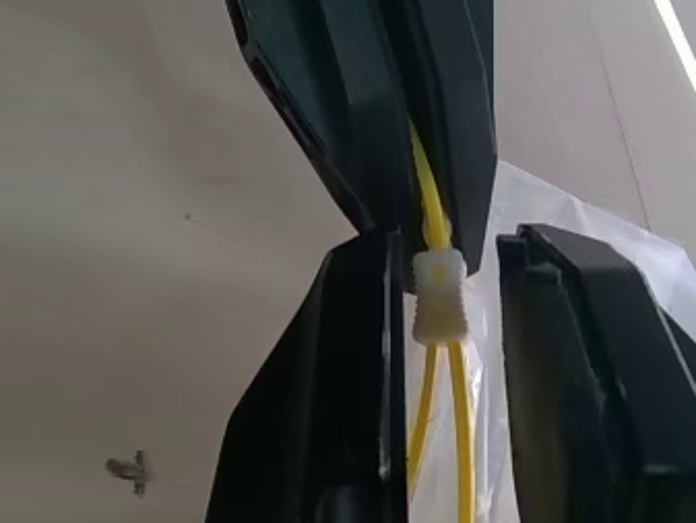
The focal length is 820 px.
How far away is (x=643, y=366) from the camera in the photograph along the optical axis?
67 mm

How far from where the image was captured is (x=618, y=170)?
12.35 inches

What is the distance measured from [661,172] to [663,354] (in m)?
0.29

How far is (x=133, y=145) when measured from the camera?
17.1cm

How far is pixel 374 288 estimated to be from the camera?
8.1cm

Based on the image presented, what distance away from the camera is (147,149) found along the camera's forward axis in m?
0.17

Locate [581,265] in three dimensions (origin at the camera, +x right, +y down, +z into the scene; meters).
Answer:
(0.023, 0.000, 0.078)

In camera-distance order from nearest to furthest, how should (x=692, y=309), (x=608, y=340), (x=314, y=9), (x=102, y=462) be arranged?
(x=608, y=340) < (x=314, y=9) < (x=102, y=462) < (x=692, y=309)

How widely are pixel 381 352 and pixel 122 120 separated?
0.12 meters

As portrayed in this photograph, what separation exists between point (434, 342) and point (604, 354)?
3.2 centimetres

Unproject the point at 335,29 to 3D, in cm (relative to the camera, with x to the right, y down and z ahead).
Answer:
(-0.1, -2.9, 10.0)

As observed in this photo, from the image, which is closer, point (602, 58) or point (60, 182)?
point (60, 182)

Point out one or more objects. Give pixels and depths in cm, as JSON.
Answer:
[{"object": "small white zip slider", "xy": [438, 306], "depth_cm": 9.8}]

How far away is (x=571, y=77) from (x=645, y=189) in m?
0.06

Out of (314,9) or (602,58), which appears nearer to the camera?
(314,9)

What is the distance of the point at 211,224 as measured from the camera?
177 millimetres

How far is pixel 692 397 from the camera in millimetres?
66

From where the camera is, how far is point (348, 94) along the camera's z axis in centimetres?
10.0
